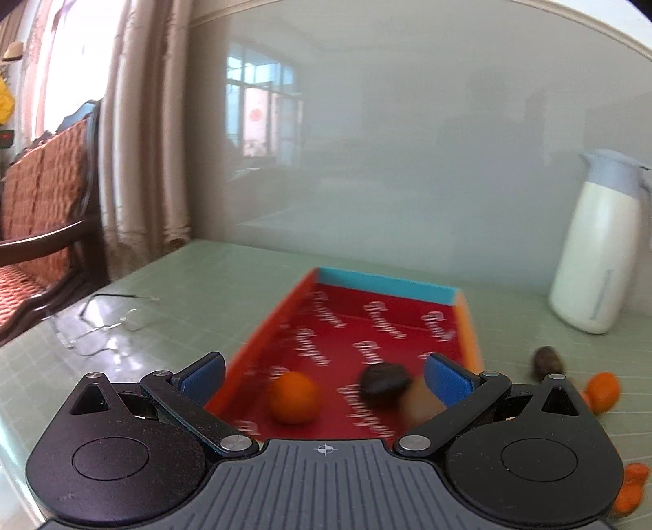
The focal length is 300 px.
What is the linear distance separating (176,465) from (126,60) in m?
0.715

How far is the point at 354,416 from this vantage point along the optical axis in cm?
22.5

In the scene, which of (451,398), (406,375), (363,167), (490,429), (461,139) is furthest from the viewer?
(363,167)

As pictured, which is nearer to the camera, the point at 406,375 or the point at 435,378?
the point at 435,378

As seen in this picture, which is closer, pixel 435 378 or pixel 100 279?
pixel 435 378

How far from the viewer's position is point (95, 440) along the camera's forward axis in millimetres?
49

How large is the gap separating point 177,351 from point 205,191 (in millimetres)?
459

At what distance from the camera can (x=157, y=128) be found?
522mm

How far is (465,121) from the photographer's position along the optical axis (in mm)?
407

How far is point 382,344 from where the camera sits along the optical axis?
31.4 cm

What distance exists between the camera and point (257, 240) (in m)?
0.625

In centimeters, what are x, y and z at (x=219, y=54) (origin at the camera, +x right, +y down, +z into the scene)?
(-23.0, -49.1, 49.5)

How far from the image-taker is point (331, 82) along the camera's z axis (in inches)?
17.96

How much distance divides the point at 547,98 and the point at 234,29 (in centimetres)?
61.9

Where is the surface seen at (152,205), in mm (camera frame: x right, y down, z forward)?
(-383, -169, 582)

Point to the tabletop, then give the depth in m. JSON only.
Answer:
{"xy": [228, 277], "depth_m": 0.449}

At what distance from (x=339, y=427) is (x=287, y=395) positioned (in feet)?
0.165

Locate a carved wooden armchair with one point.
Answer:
(44, 228)

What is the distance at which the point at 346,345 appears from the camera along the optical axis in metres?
0.311
